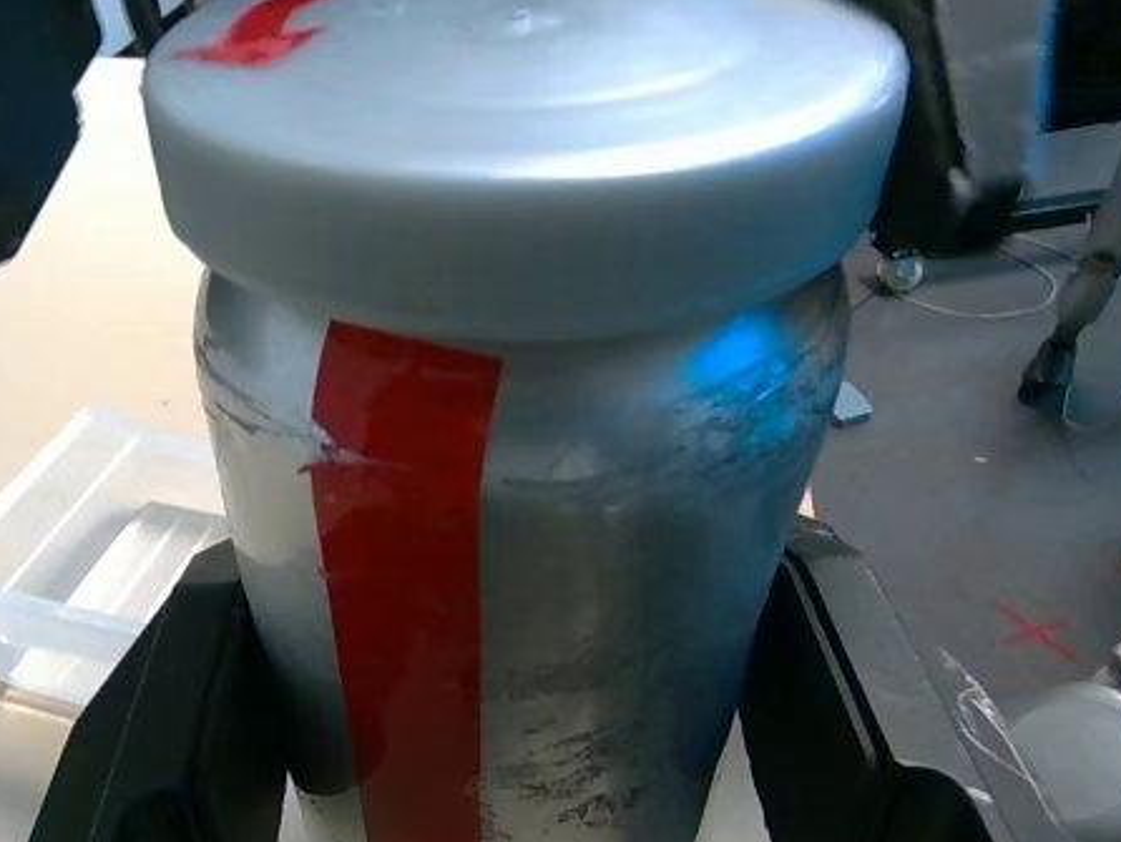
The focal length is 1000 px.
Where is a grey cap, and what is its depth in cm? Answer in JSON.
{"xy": [541, 139], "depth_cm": 6.5}
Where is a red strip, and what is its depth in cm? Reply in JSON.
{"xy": [400, 403], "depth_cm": 7.4}
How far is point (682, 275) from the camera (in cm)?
6.6
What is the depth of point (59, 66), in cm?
9.3
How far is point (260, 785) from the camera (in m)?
0.107
